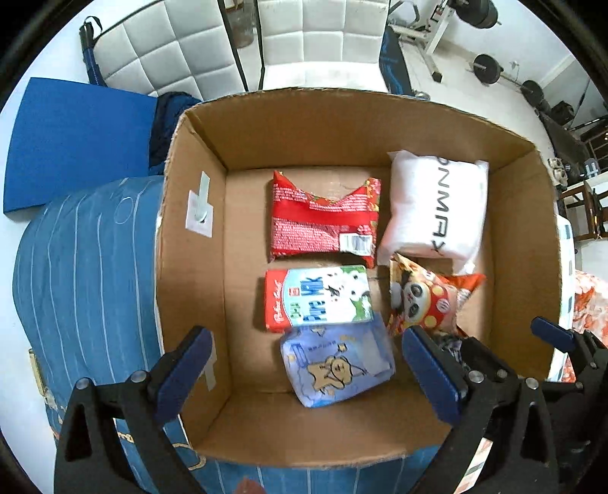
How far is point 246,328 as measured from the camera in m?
0.222

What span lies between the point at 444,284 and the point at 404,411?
0.117 metres

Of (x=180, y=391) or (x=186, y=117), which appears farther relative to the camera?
(x=186, y=117)

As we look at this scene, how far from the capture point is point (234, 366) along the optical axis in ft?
0.718

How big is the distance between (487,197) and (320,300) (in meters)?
0.253

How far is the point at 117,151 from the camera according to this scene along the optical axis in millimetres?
386

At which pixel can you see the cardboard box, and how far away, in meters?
(198,289), 0.173 meters

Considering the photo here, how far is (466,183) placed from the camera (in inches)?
6.80

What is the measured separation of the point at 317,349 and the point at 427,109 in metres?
0.217

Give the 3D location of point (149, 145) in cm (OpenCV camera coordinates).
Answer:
(-42.2, -30.4, 47.7)

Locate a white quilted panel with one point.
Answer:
(160, 49)

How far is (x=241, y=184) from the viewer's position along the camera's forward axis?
0.229 m

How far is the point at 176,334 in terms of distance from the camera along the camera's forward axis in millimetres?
136

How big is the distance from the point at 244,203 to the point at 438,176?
189 mm

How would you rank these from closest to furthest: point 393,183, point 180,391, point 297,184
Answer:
point 180,391, point 393,183, point 297,184

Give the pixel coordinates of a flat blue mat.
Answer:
(72, 141)

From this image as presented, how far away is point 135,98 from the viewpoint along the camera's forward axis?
0.380 m

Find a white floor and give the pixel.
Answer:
(460, 82)

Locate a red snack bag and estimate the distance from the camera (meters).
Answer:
(323, 224), 0.194 meters

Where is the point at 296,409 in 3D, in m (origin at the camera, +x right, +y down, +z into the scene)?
(-0.007, 0.138, 0.180)

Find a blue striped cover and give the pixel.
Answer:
(87, 274)

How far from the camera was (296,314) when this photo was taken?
0.599 feet
